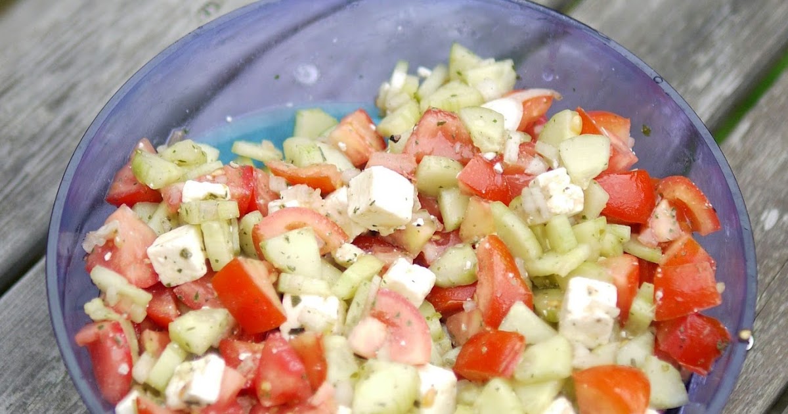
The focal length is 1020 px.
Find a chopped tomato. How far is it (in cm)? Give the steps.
Pixel: (298, 222)
Edges: (255, 225), (347, 234)
Span in pixels = √((347 − 255)² + (234 − 225)²) = 92 px
Actual span ≈ 3.4 cm
Distance = focal length × actual span ÷ span in pixels = 1020 × 3.4 ÷ 92 = 37.7 cm
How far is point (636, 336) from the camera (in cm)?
36.3
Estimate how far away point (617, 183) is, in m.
0.385
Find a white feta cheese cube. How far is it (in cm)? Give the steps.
Pixel: (588, 311)
Edges: (584, 345), (591, 279)
Span in pixels = √((591 − 584)² + (345 − 279)²) = 66 px
Actual span ≈ 2.3 cm
Distance = focal length × actual span ÷ span in pixels = 1020 × 2.3 ÷ 66 = 35.5 cm
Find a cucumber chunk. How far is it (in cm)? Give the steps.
Pixel: (200, 328)
Edges: (170, 338), (232, 318)
Span in pixels = √((232 − 170)² + (338 − 318)²) = 65 px
Actual span ≈ 2.2 cm
Distance = focal length × actual span ÷ span in pixels = 1020 × 2.2 ÷ 65 = 34.5 cm
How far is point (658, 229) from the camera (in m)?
0.384
